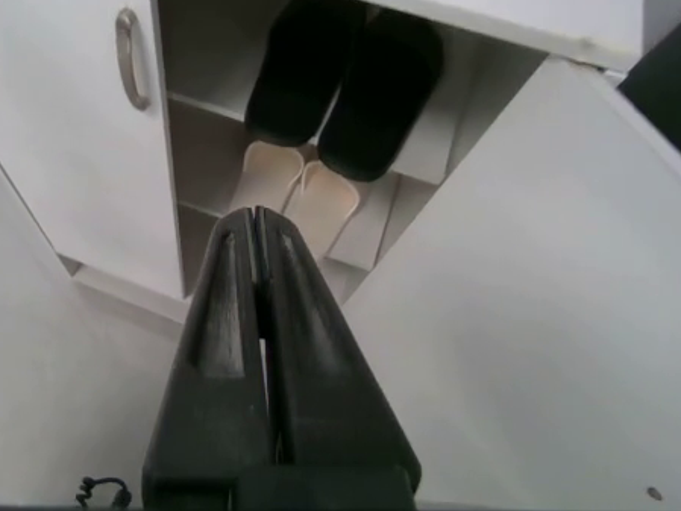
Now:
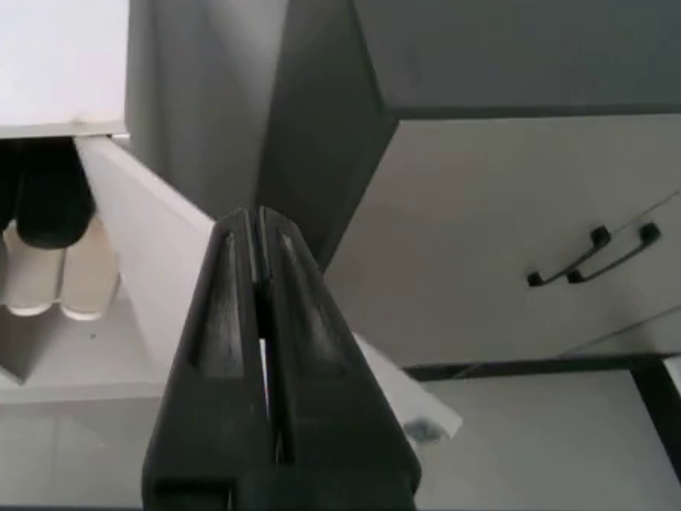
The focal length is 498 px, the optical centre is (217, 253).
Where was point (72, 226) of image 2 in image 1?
[370, 164]
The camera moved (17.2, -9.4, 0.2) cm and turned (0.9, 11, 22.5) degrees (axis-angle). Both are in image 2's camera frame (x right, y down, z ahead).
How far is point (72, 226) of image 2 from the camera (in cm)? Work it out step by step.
Match in image 1: (370, 164)
Lens distortion: small
With the camera's turn undone = (370, 164) rotated by (-0.9, -11, -22.5) degrees = (230, 143)
Disparity in x = 230 - 72 = 158 px
Pixels from centre = 230 - 217 = 13 px
Depth = (focal length * move right - pixels from centre * move ahead) / disparity = (498 * 17.2 - 13 * 0.2) / 158 = (8565.6 - 2.6) / 158 = 8563 / 158 = 54.2 cm
